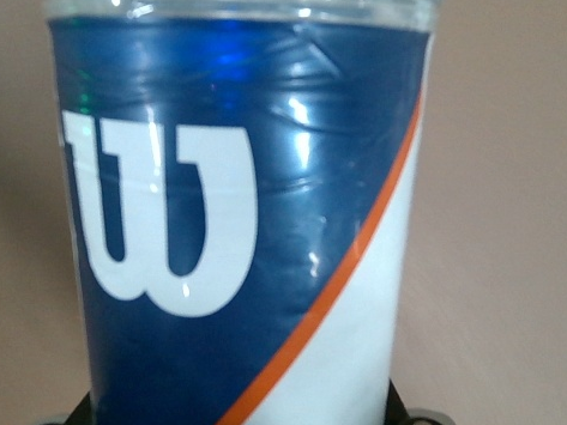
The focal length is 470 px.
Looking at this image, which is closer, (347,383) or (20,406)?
(347,383)

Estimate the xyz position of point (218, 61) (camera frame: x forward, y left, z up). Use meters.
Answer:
(0.071, 0.010, 0.023)

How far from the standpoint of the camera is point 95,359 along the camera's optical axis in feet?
0.32

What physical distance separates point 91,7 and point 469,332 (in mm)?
361

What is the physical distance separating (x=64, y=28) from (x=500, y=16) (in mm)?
354

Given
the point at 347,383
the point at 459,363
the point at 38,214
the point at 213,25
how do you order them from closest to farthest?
the point at 213,25 → the point at 347,383 → the point at 38,214 → the point at 459,363

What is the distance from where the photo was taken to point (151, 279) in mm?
80

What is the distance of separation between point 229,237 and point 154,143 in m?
0.02

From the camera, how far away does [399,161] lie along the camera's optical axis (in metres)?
0.09

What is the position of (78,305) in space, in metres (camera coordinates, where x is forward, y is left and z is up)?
(0.329, 0.146, -0.067)

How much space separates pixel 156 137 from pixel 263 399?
0.166 ft

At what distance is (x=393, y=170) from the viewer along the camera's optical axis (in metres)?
0.09

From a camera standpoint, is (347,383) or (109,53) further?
(347,383)

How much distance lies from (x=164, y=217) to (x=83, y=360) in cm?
30.3

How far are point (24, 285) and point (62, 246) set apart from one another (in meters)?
0.04

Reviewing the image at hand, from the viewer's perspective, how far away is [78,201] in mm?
84

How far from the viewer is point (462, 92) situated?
347mm

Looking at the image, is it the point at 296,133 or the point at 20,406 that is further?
the point at 20,406

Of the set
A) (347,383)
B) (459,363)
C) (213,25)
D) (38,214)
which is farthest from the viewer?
(459,363)

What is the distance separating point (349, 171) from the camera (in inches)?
3.20

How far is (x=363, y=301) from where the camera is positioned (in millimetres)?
90

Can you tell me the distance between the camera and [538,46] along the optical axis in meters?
0.35

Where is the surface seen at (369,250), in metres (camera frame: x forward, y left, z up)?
(0.088, -0.016, -0.007)
